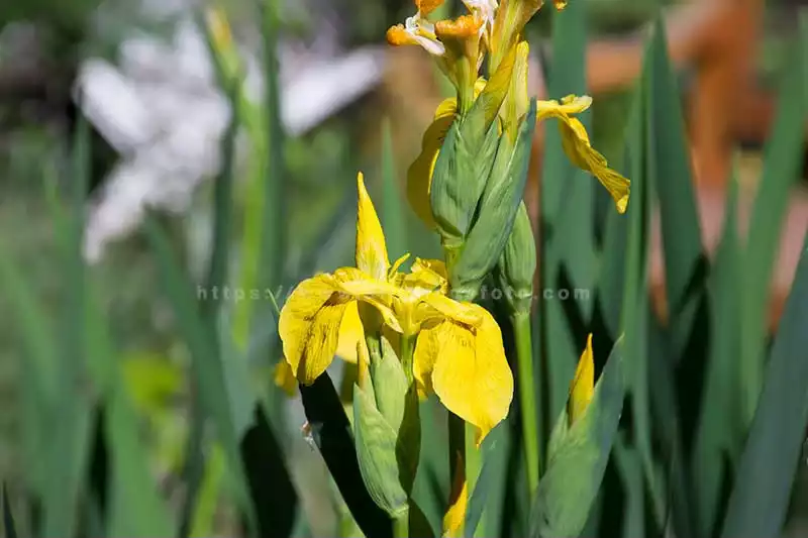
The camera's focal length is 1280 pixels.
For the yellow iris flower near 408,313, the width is 9 centimetres.
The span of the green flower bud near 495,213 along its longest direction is 8 centimetres.
